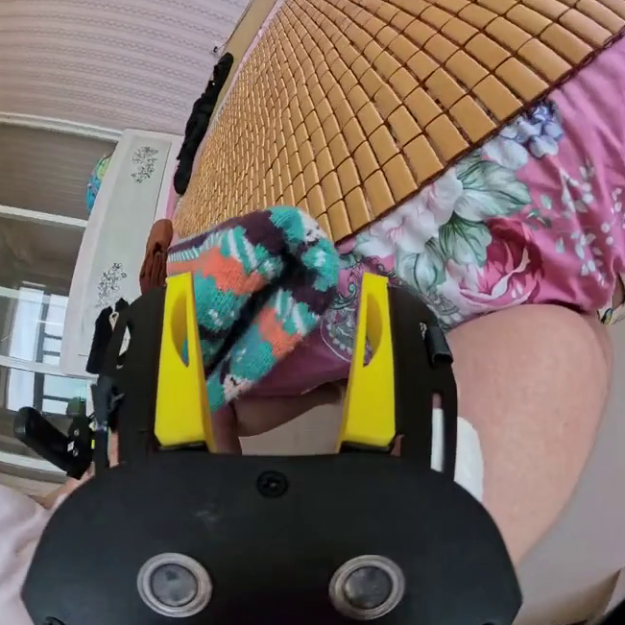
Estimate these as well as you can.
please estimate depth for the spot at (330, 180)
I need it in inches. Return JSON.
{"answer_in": 9.8}

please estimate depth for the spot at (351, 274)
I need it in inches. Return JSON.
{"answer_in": 9.0}

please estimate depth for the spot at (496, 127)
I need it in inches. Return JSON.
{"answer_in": 4.7}

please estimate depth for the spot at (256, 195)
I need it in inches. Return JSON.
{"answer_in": 15.9}

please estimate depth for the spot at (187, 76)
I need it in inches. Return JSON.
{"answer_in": 48.9}

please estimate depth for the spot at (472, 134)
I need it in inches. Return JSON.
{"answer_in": 5.3}

